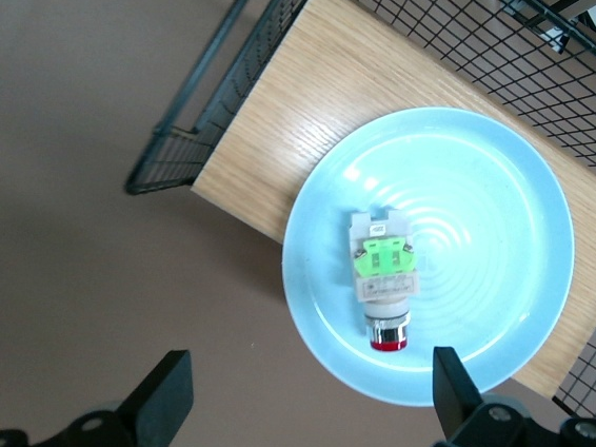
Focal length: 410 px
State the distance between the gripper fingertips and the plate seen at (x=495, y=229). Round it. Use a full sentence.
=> Distance from the claw tips to the plate seen at (x=495, y=229) is estimated at 16 cm.
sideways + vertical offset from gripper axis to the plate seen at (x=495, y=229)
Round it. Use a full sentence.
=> Aligning the claw with the plate seen at (x=495, y=229) in the tool frame takes 11 cm to the right and 4 cm up.
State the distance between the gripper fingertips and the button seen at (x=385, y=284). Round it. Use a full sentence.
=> Distance from the claw tips to the button seen at (x=385, y=284) is estimated at 8 cm.
